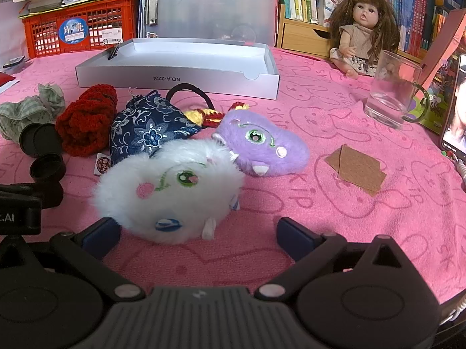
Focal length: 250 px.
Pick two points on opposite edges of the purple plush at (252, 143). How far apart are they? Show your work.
Actual span ~ 7.4 cm
Endpoints: (219, 125), (302, 171)
Span in the image = sqrt((302 - 219)**2 + (171 - 125)**2) = 95 px
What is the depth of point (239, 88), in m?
0.30
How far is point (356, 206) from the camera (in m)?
0.17
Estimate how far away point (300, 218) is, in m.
0.16
